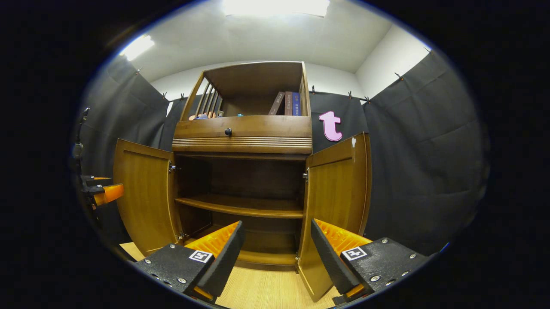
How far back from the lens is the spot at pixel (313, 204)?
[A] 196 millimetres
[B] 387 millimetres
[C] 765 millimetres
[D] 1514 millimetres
[B]
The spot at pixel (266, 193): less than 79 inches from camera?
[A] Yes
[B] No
[A]
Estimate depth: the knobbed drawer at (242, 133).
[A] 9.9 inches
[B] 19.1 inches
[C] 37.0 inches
[B]
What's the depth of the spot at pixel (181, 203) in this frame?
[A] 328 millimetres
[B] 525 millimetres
[B]
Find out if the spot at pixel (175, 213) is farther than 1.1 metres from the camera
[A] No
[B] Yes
[A]
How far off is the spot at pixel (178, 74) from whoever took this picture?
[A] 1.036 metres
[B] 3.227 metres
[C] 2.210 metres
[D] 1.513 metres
[D]
